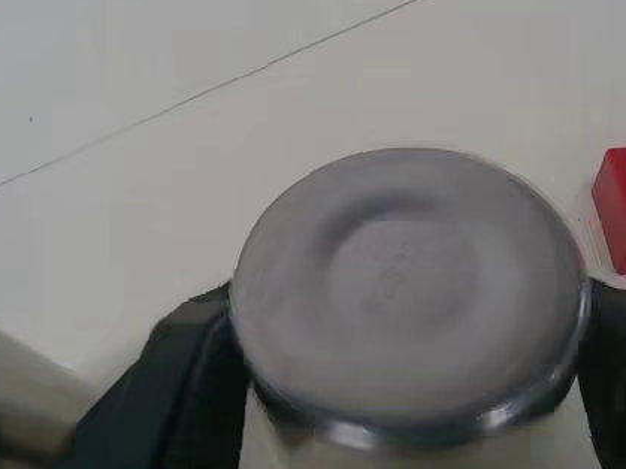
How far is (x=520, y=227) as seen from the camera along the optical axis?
0.079 m

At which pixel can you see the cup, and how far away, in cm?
(413, 333), 7.2 cm

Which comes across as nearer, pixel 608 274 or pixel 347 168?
pixel 347 168

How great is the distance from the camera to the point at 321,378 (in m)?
0.070

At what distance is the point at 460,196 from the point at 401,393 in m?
0.031

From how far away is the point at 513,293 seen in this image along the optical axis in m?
0.073

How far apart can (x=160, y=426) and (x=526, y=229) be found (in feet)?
0.172

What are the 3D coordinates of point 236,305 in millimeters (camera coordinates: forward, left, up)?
(79, 10, -9)

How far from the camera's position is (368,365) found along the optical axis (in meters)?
0.071

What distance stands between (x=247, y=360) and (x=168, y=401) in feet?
0.042

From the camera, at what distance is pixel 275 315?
0.077m

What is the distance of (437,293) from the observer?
2.96 inches

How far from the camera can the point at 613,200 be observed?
15.2cm

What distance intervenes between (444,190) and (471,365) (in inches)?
1.09

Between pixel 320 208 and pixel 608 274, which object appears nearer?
pixel 320 208

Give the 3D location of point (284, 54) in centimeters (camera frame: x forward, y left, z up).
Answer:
(24.1, 1.1, 7.3)

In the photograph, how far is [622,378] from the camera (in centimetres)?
7.2

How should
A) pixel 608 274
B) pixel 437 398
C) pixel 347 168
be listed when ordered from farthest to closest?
pixel 608 274
pixel 347 168
pixel 437 398
